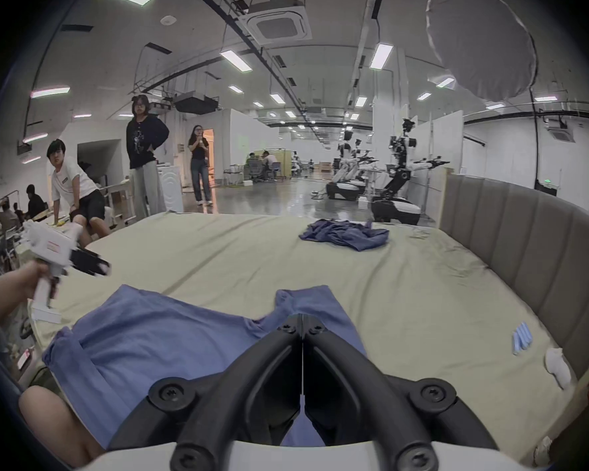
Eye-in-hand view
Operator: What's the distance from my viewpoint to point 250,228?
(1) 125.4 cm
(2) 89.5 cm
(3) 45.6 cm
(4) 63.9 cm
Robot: (2)
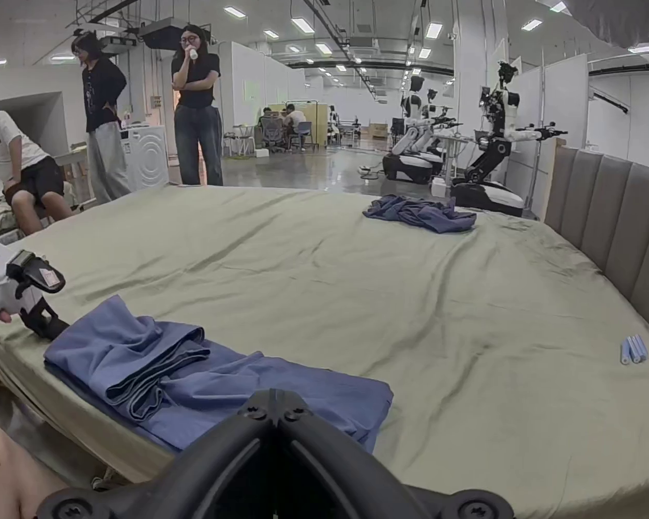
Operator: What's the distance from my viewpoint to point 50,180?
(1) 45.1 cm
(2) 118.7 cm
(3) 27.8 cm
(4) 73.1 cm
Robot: (2)
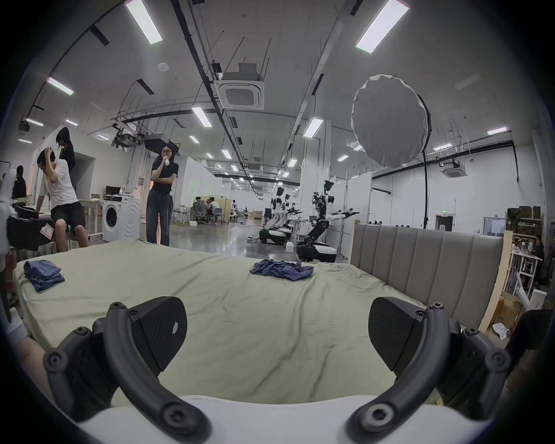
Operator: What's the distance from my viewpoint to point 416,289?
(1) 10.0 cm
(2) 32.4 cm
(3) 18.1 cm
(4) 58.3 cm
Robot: (4)
